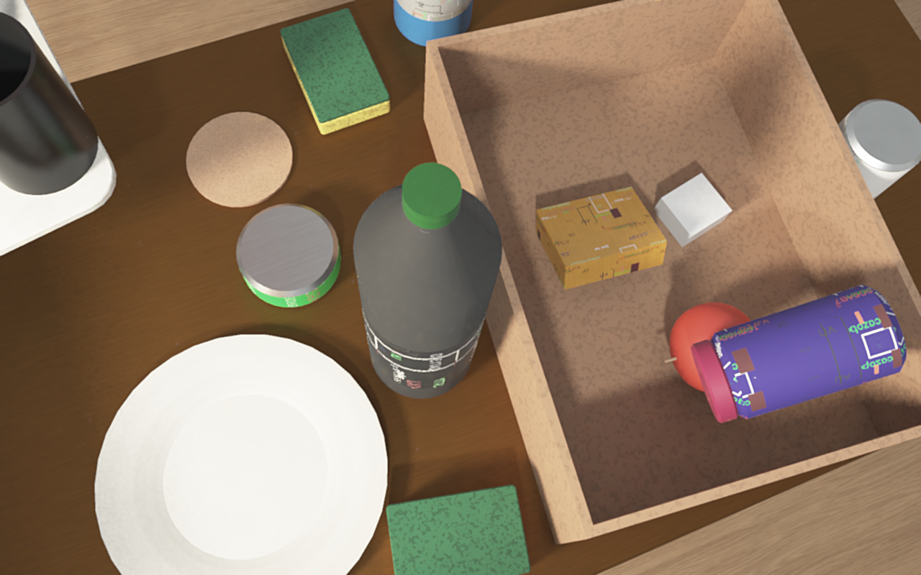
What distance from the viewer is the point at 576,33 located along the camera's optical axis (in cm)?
70.6

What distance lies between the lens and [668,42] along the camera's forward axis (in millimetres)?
765

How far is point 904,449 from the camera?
1339mm

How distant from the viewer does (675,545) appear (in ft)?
4.160

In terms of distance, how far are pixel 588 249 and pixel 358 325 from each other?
0.206 m

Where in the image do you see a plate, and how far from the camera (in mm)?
[242, 465], 664 mm

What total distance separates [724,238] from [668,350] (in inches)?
4.79

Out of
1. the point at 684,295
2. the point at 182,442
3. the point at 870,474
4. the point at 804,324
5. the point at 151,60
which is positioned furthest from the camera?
the point at 870,474

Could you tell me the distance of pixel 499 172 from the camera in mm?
764

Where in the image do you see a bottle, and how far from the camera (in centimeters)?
(425, 279), 45.4 centimeters

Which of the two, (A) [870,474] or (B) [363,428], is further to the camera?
(A) [870,474]

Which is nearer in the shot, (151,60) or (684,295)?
(684,295)

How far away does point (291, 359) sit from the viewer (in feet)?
2.247

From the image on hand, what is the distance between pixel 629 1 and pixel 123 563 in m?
0.601

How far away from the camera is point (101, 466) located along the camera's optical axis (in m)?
0.646

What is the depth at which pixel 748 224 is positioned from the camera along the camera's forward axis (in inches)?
30.01

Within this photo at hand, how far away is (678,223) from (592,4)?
0.257m

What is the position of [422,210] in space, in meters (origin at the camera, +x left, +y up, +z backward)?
(0.019, 0.038, -0.411)

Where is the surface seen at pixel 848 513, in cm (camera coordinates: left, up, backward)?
(-60.9, -35.5, -130.0)
